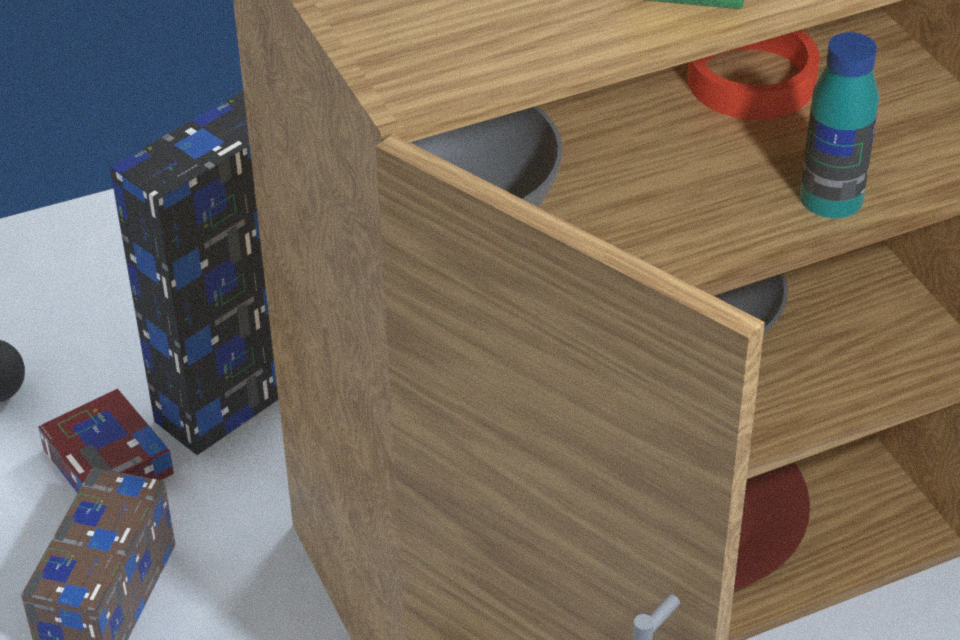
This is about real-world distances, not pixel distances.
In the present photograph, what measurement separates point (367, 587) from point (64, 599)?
0.769 ft

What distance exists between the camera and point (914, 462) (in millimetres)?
1670

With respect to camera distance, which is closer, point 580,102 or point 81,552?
point 580,102

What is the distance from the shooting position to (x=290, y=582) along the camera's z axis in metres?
1.626

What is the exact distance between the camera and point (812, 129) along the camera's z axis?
1301 mm

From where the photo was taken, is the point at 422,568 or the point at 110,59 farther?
the point at 110,59

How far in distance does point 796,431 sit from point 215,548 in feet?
1.626

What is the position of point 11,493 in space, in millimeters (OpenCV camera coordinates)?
(-393, 146, 1700)

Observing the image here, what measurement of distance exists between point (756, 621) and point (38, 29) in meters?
2.565

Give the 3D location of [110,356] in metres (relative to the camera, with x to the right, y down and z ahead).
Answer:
(-0.332, 0.033, 1.819)

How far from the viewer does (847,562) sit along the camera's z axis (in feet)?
5.314

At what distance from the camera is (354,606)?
60.39 inches

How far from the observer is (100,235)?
194.0cm

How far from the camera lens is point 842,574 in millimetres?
1611

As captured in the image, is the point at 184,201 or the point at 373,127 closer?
the point at 373,127

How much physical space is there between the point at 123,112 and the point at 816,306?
2259mm

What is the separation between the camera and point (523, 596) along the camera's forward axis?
4.082 ft
